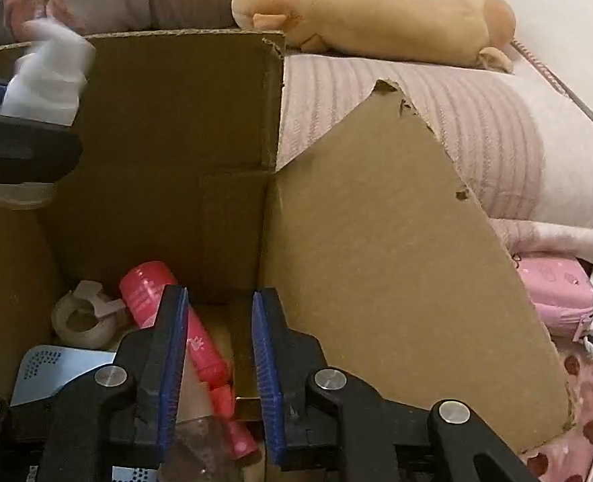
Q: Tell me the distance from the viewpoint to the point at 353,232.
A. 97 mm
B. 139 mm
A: B
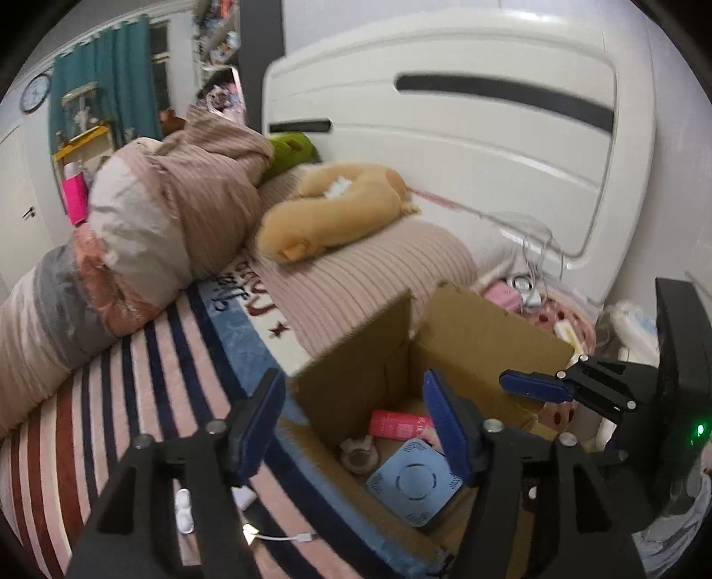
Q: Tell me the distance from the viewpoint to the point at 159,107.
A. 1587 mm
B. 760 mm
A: A
